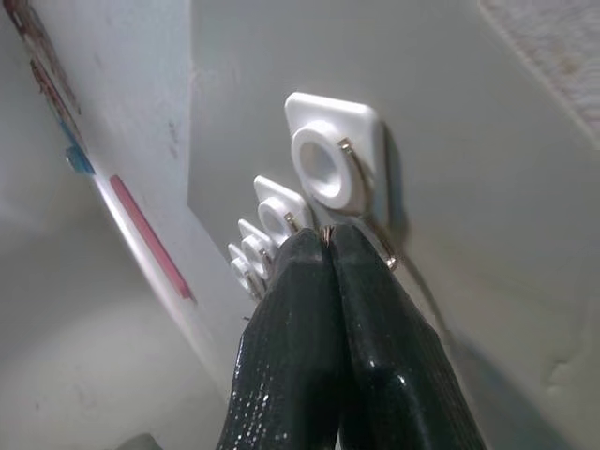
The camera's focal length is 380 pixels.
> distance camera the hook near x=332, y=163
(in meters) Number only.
0.117
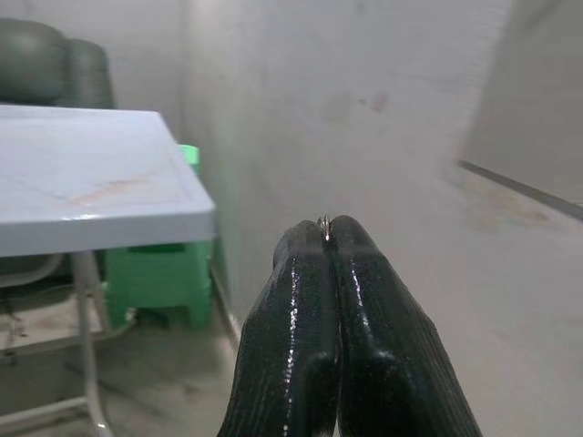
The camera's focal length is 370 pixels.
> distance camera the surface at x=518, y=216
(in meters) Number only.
0.294
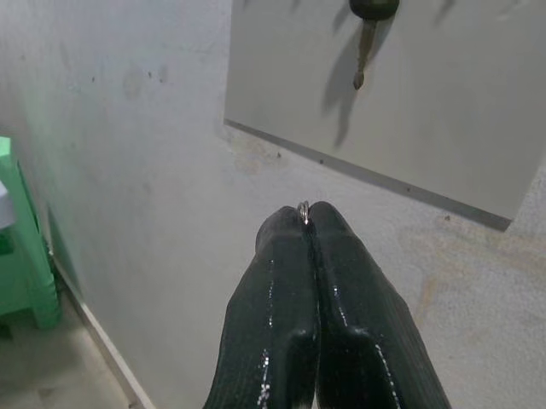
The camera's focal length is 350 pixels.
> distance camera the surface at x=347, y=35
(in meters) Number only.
0.261
